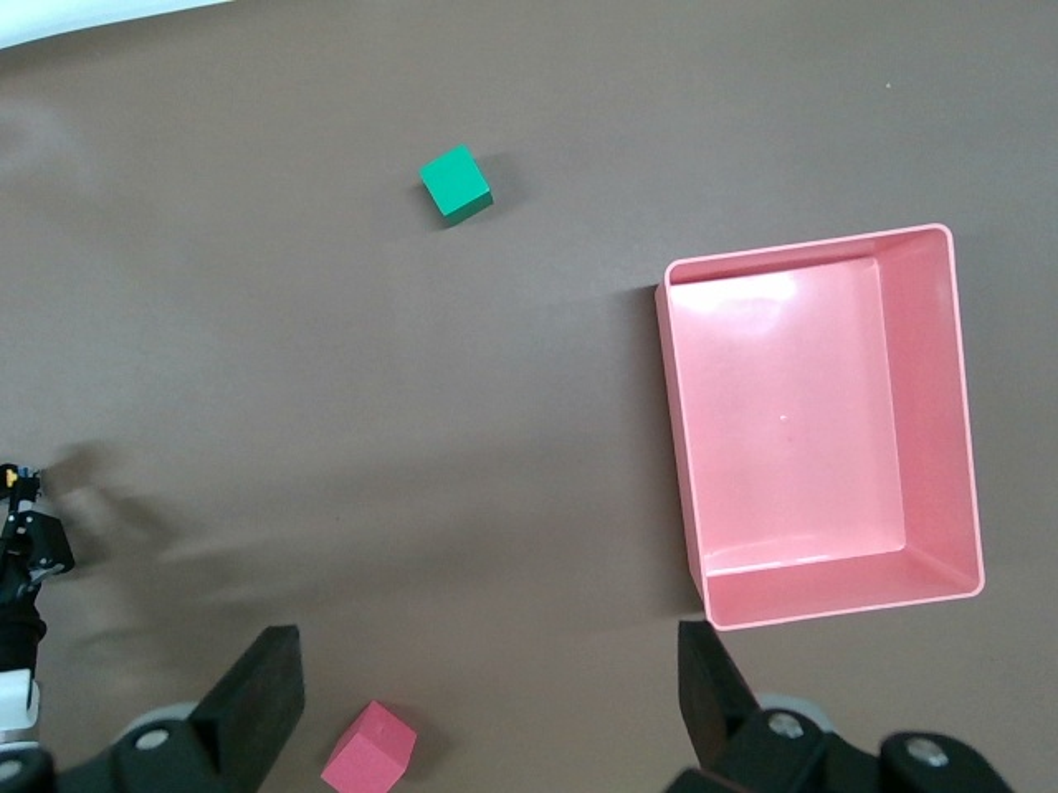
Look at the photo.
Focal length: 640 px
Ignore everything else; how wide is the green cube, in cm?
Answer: 4.8
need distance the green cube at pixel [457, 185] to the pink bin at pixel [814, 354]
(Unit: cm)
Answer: 38.1
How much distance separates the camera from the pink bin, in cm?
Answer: 63.0
